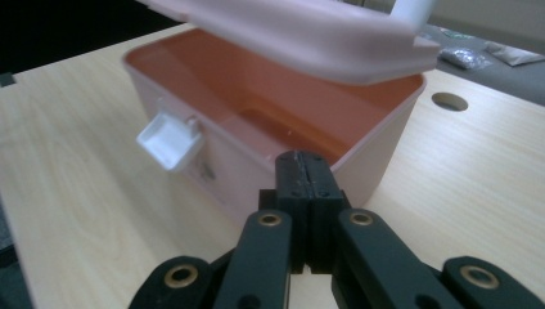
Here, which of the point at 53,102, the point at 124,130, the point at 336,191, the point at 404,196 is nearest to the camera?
the point at 336,191

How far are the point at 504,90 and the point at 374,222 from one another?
2.006 metres

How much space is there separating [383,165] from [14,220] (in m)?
0.356

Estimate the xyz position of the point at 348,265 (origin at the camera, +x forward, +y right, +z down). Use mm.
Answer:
(67, 18, 27)

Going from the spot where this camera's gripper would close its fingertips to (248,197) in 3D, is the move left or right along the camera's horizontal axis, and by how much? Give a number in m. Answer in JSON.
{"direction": "left", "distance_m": 0.026}

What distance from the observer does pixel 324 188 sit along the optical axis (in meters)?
0.081

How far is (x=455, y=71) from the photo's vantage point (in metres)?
1.715

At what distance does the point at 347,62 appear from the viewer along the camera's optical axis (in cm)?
12.7

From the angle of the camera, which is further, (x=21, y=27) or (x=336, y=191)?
(x=21, y=27)

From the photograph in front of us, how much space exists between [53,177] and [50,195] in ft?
0.090

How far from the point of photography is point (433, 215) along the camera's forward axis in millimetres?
274

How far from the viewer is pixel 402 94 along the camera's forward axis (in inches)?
9.07

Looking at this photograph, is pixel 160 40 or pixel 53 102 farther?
pixel 53 102

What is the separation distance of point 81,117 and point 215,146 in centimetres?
30.2

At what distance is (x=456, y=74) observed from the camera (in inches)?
66.68

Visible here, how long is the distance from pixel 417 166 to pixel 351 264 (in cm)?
29.9

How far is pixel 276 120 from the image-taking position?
1.210 ft

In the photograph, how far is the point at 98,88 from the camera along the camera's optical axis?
17.22 inches

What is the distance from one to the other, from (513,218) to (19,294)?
0.524 m

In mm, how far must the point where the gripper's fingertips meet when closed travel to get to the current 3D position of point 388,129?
106

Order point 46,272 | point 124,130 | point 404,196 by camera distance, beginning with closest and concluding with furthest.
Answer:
point 46,272 < point 404,196 < point 124,130

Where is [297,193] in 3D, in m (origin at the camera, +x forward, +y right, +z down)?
(0.081, 0.007, 0.011)

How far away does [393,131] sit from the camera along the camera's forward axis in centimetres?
20.6

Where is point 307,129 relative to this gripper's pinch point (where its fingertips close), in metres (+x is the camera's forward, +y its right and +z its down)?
(0.232, 0.035, -0.037)

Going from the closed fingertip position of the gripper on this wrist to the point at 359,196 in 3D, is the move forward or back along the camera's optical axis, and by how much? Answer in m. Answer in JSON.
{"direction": "forward", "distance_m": 0.125}

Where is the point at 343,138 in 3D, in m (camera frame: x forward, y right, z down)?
(0.311, 0.079, -0.018)

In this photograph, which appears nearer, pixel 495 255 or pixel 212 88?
pixel 495 255
